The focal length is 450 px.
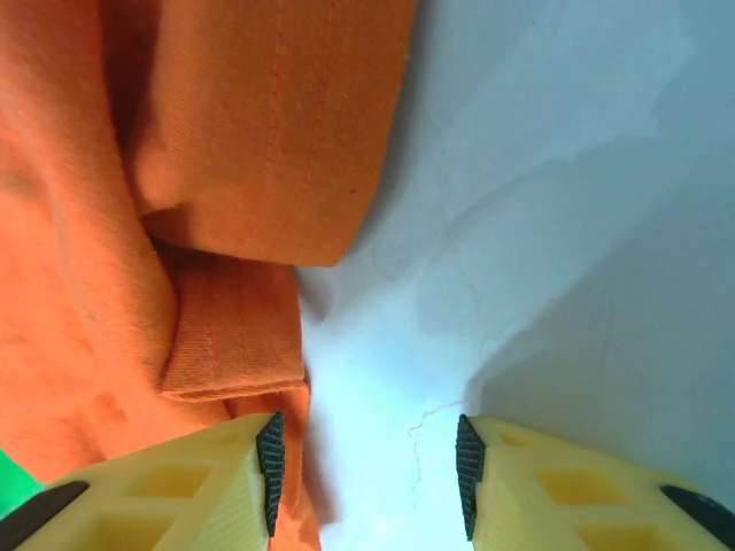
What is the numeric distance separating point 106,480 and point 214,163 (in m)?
0.049

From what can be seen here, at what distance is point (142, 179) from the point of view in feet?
0.238

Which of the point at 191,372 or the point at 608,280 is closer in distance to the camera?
the point at 608,280

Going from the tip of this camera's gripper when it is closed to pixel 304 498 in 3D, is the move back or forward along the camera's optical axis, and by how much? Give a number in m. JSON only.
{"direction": "forward", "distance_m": 0.046}

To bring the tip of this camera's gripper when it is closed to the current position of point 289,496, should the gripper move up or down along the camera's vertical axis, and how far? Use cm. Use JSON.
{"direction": "down", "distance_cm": 3.0}

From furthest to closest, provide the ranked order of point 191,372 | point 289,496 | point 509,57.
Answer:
point 289,496, point 191,372, point 509,57

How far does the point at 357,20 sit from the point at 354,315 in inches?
2.39

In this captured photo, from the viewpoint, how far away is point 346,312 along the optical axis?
10.5cm

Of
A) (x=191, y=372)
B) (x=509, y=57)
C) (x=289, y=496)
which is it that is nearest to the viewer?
(x=509, y=57)

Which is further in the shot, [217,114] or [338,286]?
[338,286]

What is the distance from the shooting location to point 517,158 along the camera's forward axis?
0.220ft

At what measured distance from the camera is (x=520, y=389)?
83 millimetres

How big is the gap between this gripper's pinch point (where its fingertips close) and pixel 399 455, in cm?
2.6

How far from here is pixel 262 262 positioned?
10.3 cm

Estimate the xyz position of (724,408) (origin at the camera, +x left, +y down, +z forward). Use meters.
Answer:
(-0.050, 0.019, 0.063)

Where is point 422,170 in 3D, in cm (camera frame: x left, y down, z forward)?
(-1.0, -1.8, 7.8)

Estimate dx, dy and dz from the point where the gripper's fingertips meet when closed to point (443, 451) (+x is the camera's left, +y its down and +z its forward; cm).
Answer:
(-1.7, 0.7, 1.0)

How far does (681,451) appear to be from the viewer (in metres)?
0.069

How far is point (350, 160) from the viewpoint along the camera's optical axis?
75 millimetres

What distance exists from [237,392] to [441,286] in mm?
50

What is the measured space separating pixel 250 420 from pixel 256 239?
34mm

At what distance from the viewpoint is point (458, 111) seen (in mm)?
70

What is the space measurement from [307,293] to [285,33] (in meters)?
0.063

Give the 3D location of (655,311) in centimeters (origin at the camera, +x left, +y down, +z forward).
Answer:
(-4.1, 0.5, 6.4)

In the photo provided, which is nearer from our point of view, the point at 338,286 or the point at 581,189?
the point at 581,189

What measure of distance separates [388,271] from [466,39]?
0.044 m

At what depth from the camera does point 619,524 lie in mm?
57
